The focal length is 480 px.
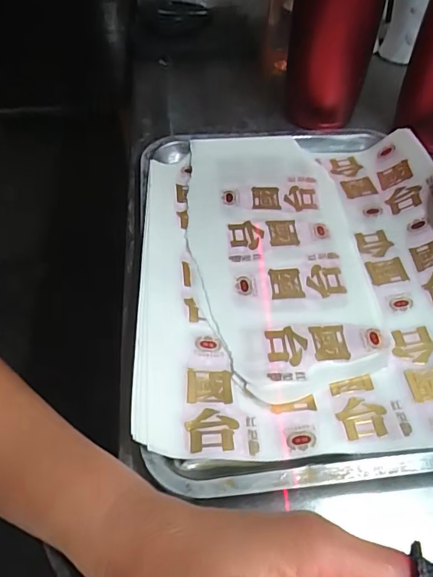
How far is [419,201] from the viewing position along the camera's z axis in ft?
1.380

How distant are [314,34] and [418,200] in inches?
8.21

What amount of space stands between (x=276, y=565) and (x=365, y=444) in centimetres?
15.8

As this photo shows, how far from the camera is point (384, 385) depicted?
0.329 meters

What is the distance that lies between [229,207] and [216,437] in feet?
0.717

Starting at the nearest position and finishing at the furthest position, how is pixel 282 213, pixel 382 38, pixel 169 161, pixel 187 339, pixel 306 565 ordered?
pixel 306 565 < pixel 187 339 < pixel 282 213 < pixel 169 161 < pixel 382 38

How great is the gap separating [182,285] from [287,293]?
82 millimetres

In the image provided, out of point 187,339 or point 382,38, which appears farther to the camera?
point 382,38

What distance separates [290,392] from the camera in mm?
324

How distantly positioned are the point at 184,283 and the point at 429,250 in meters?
0.205

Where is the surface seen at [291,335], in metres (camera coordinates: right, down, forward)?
(0.056, 0.035, 0.354)

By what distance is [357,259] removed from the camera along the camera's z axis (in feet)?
1.321

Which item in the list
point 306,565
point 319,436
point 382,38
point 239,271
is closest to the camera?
point 306,565

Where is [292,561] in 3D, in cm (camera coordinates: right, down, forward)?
(2.6, 9.5, 16.3)

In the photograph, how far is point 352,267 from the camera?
39.5 cm

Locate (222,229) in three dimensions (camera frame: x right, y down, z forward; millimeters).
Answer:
(6, -51, 420)

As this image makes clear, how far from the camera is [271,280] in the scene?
15.19 inches

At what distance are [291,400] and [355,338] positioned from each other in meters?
0.071

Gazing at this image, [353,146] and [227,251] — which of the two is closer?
[227,251]

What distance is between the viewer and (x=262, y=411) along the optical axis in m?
0.317

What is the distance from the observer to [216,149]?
1.583ft

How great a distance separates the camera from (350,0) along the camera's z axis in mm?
439

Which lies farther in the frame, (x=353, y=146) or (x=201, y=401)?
(x=353, y=146)
